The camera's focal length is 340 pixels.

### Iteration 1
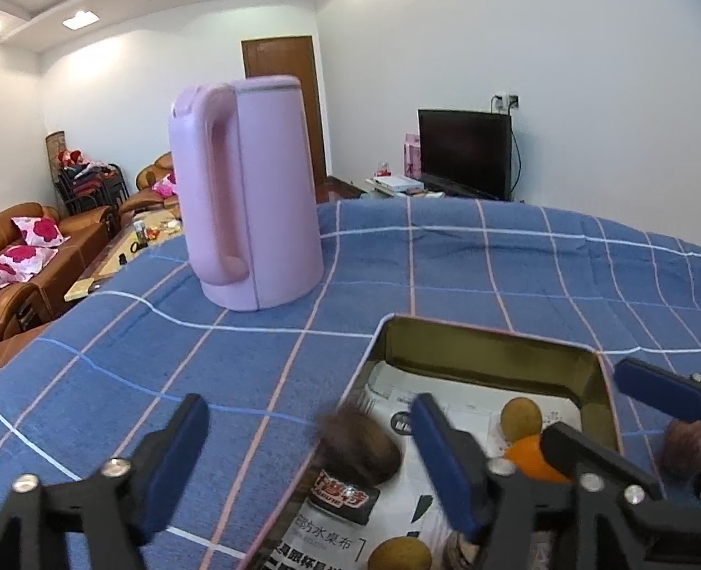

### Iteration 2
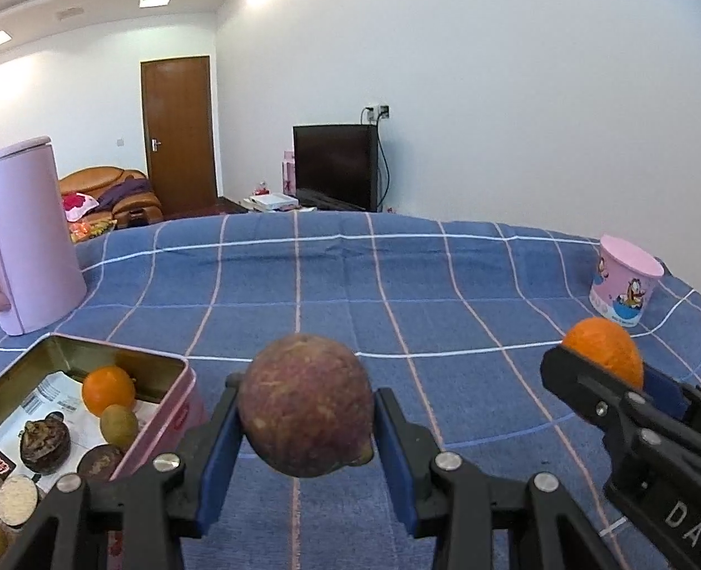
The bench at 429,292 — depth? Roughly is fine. 37 cm
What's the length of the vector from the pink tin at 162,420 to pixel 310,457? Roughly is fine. 10 cm
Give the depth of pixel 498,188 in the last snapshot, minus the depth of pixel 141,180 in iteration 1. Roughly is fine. -187 cm
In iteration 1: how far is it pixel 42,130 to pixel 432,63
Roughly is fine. 420 cm
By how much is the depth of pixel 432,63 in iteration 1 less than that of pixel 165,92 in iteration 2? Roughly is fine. 131 cm
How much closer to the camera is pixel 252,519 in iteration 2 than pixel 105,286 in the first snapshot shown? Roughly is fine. 18 cm
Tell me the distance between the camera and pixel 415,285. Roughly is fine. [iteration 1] 35 cm
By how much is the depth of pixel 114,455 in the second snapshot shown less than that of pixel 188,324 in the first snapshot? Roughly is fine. 16 cm
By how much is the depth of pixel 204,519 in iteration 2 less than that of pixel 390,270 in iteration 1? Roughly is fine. 32 cm
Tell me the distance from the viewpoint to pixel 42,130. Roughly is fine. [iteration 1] 246 cm
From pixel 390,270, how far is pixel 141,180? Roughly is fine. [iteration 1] 370 cm
